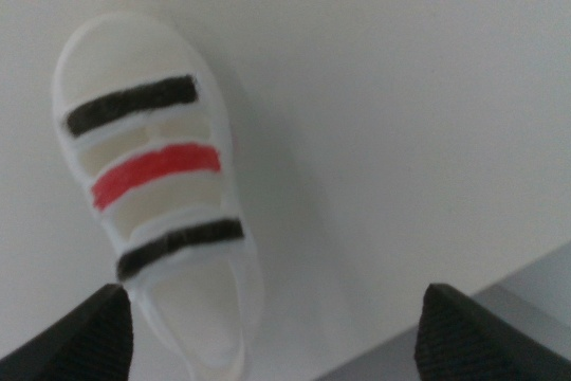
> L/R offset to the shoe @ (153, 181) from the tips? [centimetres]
3.8 centimeters left
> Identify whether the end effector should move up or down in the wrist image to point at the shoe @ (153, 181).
up
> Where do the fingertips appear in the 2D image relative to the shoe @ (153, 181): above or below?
below
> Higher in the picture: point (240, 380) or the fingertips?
the fingertips
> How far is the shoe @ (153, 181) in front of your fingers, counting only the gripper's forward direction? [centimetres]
about 4.5 centimeters
